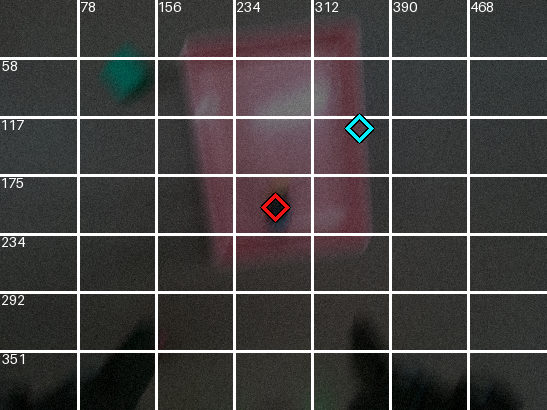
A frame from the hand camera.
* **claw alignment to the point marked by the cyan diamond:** right: 5in, up: 5in
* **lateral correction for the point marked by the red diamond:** right
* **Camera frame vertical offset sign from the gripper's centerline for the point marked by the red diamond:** up
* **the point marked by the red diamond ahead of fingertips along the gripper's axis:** 16in
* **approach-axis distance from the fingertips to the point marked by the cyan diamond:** 13in
